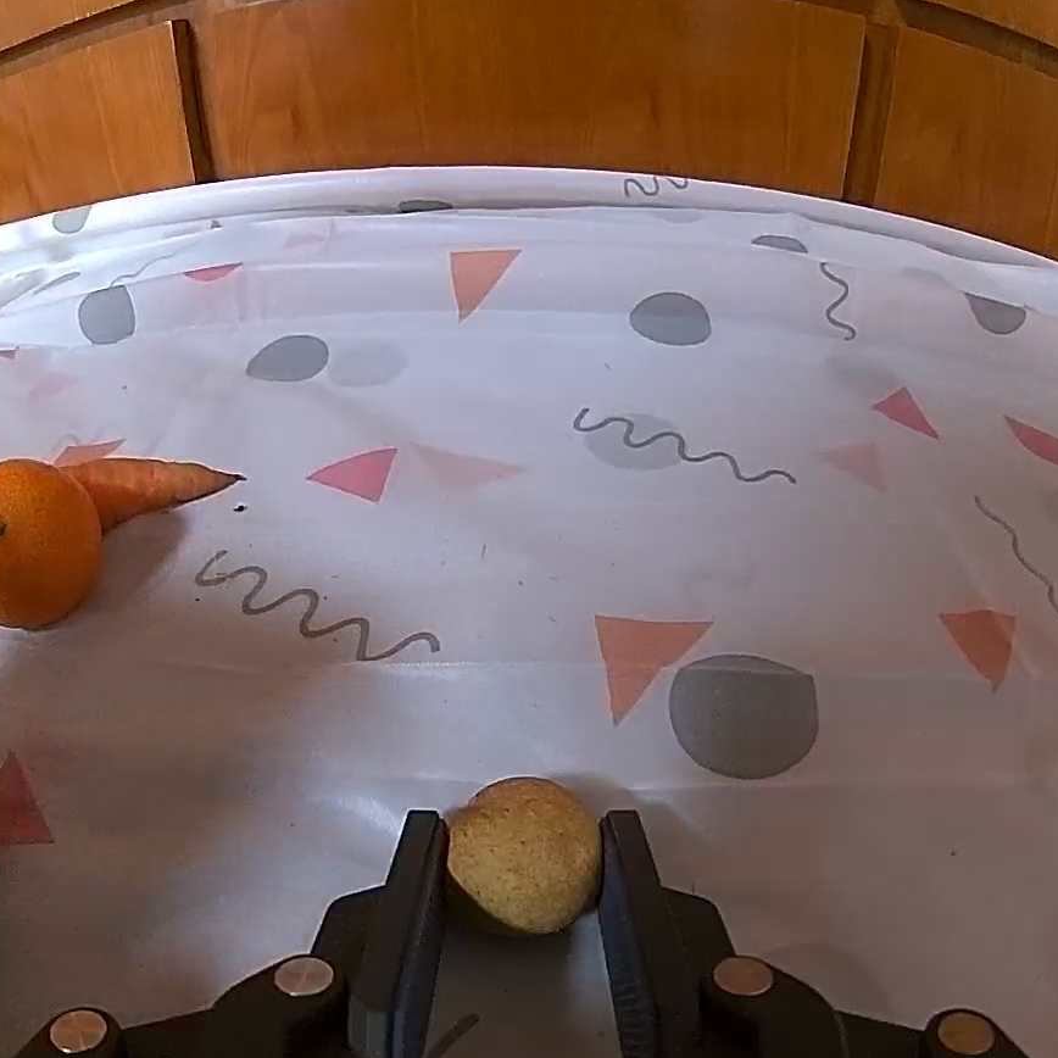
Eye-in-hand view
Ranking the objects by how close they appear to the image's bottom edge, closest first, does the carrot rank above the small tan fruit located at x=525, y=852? no
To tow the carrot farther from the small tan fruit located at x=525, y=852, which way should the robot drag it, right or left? left
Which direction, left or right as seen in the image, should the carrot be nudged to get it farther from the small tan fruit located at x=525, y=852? left
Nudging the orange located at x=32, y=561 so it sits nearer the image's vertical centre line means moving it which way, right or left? right
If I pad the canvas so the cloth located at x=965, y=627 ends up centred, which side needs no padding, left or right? left
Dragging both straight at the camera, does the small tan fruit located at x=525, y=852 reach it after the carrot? no
